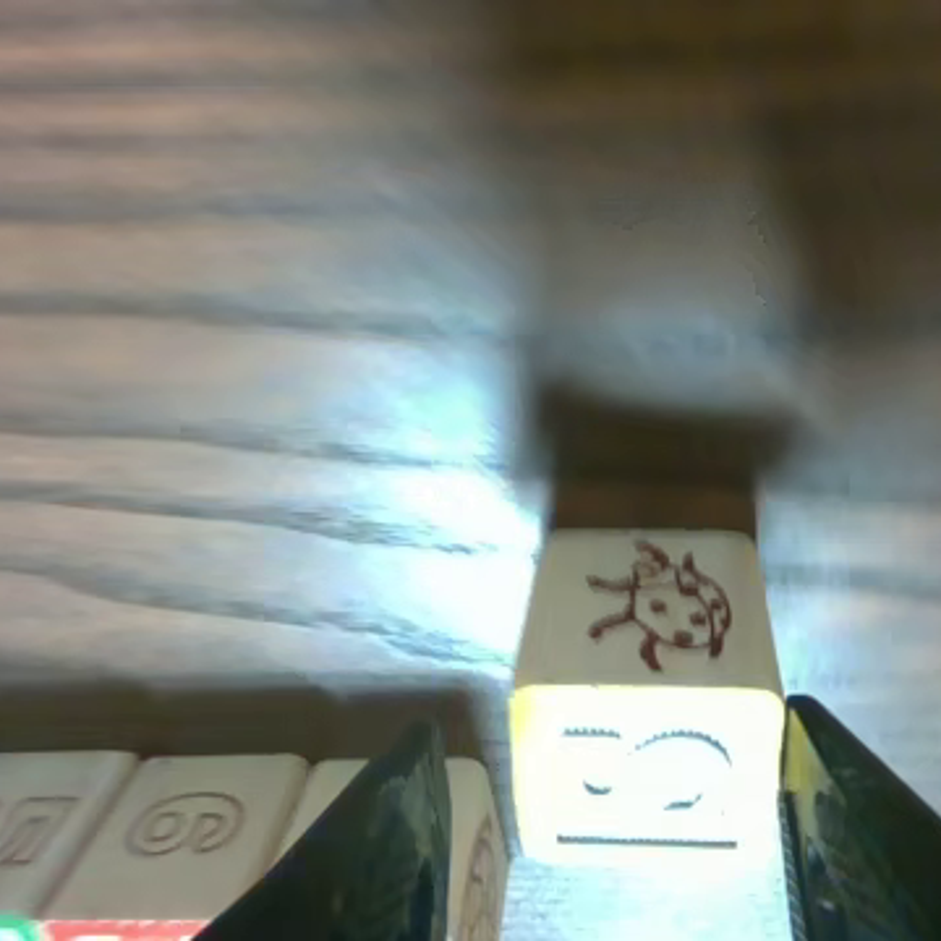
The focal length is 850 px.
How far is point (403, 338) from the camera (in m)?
0.105
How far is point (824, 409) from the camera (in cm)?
10.6
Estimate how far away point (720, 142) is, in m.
0.092
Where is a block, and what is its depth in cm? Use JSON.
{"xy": [646, 704], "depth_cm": 9.3}
